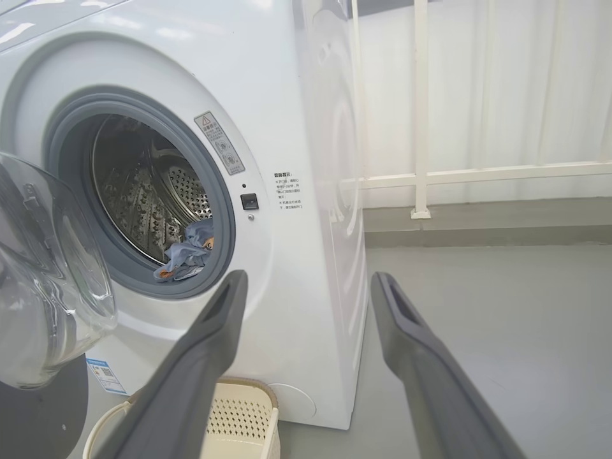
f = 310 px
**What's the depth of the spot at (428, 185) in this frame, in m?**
That's 1.324 m.

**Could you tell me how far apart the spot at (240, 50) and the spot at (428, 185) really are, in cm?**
Roughly 114.4 cm.

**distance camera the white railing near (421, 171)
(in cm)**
Depth: 121.2 cm.

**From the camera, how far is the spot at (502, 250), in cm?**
Depth: 108.5 cm.

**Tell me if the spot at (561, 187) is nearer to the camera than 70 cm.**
no

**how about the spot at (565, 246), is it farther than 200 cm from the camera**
no

